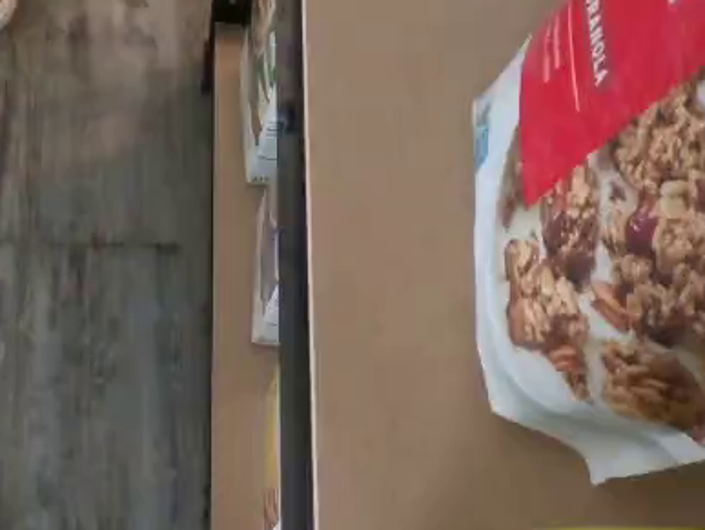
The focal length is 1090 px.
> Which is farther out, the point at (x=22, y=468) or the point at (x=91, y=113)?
The point at (x=91, y=113)
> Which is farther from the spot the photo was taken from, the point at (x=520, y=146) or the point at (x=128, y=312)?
The point at (x=128, y=312)
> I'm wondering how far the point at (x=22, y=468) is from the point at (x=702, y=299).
86.2 centimetres
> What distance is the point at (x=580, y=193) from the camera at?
24.5 centimetres
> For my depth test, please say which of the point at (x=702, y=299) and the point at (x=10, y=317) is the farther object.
The point at (x=10, y=317)
